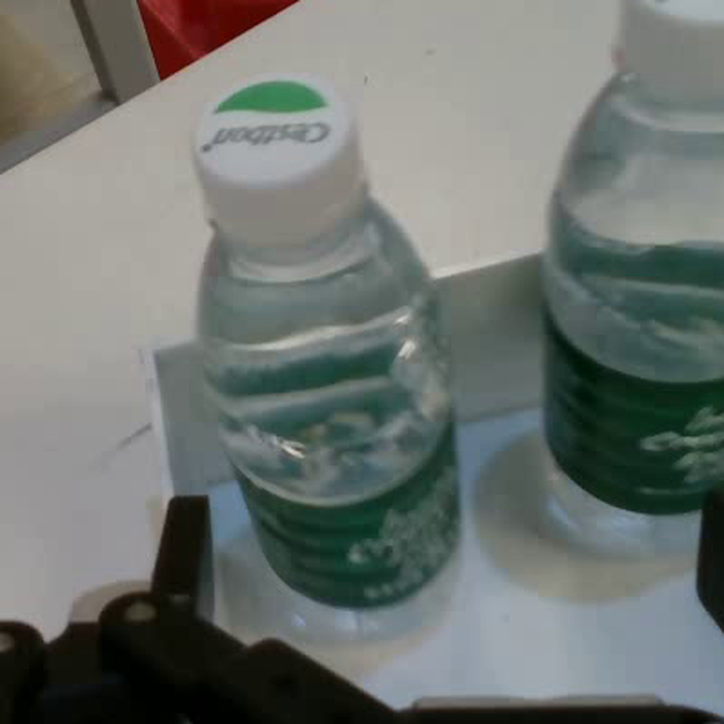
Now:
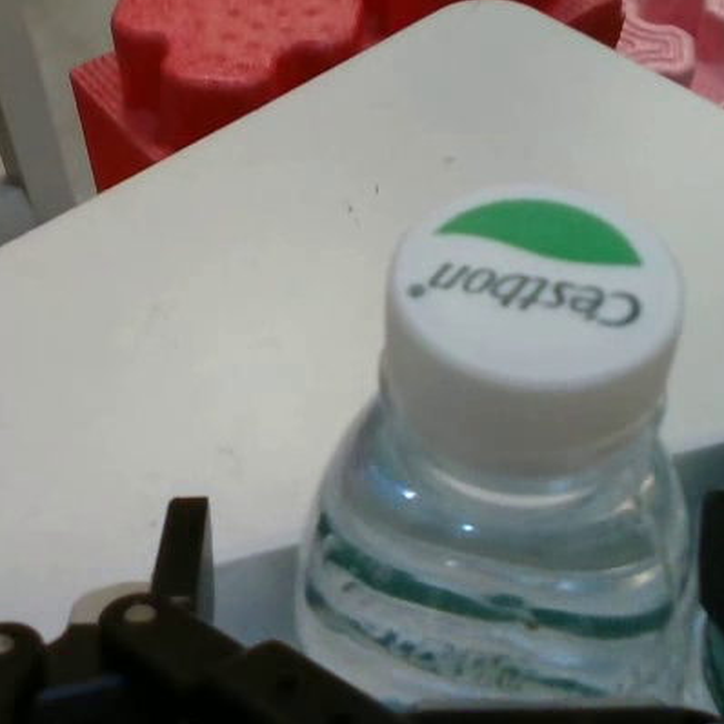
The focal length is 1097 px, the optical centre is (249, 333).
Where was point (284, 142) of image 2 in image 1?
[293, 44]
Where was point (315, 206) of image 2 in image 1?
hidden
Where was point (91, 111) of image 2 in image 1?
[154, 26]
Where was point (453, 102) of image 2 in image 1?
[440, 2]
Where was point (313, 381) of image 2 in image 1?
hidden
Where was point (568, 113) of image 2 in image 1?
[538, 7]
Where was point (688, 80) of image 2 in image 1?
out of view
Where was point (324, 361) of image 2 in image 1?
hidden
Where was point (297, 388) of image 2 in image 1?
hidden
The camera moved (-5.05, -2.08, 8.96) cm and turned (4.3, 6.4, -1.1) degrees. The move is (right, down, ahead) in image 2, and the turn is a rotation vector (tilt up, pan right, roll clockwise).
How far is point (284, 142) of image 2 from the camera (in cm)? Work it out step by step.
Match in image 1: (293, 44)
Lens distortion: small
Without the rotation = (293, 44) rotated by (-4.3, -6.4, 1.1) degrees = (175, 130)
Parallax in x = 175 - 284 = -109 px
Pixels from centre = 175 - 249 = -74 px
Depth = (focal length × move right - pixels from centre × move ahead) / parallax = (1097 × (-5.05) - (-74) × 8.96) / (-109) = (-5539.85 - (-663.04)) / (-109) = -4876.81 / (-109) = 44.7 cm
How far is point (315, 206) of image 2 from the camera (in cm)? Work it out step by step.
Match in image 1: hidden, so can't triangulate
Estimated depth ≈ 41.9 cm
